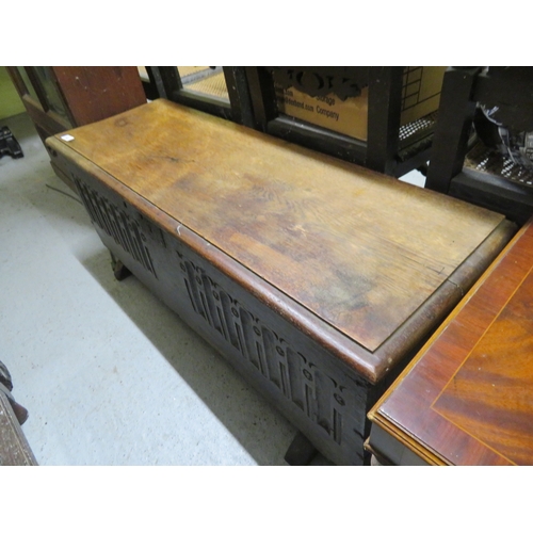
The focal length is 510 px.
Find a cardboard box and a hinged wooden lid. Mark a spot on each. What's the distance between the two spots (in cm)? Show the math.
Cardboard box: pixel (357, 106), depth ≈ 120.3 cm
Hinged wooden lid: pixel (294, 214), depth ≈ 110.1 cm
Gap across the image ≈ 30.7 cm
Depth gap = 120.3 - 110.1 = 10.2 cm
Straight-line distance = √(gap across the image² + depth gap²) = √(30.7² + 10.2²) = 32.4 cm
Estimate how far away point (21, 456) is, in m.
0.891
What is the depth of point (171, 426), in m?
1.436
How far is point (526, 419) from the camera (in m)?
0.722
